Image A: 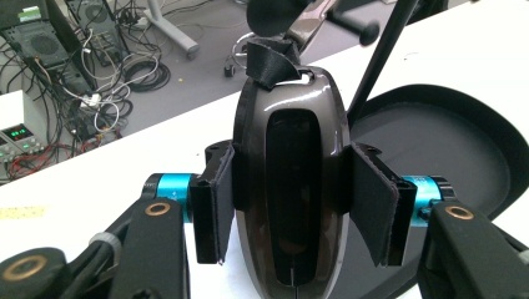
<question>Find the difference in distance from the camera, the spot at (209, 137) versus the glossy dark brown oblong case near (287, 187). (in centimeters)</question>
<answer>23.6 cm.</answer>
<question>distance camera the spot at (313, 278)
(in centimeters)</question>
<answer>9.0 cm.</answer>
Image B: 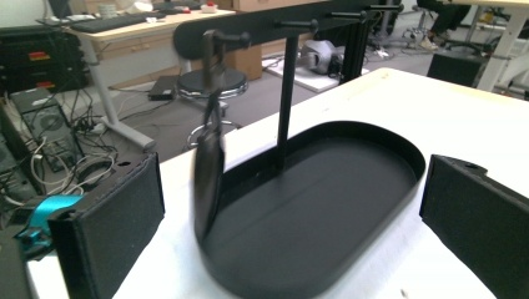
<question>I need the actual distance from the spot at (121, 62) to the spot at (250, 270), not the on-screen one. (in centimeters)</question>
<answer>167.4 cm.</answer>
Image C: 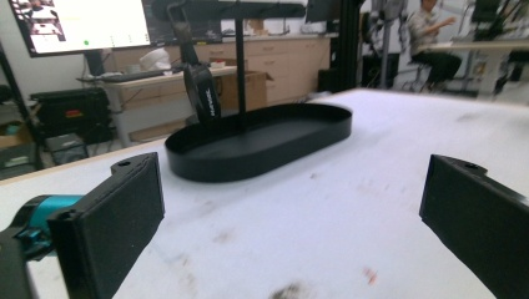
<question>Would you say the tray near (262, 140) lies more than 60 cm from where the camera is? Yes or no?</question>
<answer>No.</answer>
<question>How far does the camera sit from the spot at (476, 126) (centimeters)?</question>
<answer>42.3 cm.</answer>
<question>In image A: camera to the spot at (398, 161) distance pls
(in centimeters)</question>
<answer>28.4 cm.</answer>
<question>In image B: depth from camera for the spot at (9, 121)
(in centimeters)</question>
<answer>117.9 cm.</answer>
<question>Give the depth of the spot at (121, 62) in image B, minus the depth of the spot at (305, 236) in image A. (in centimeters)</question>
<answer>147.6 cm.</answer>
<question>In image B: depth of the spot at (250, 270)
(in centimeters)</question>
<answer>23.6 cm.</answer>
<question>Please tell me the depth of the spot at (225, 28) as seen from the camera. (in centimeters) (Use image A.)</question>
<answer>162.9 cm.</answer>
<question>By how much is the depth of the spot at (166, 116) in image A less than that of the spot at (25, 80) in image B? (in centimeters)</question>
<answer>78.7 cm.</answer>
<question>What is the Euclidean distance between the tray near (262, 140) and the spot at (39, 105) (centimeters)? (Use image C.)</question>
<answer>250.2 cm.</answer>
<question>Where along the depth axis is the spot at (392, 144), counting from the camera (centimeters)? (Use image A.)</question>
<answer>29.8 cm.</answer>
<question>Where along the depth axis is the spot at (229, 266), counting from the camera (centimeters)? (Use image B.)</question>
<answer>24.0 cm.</answer>
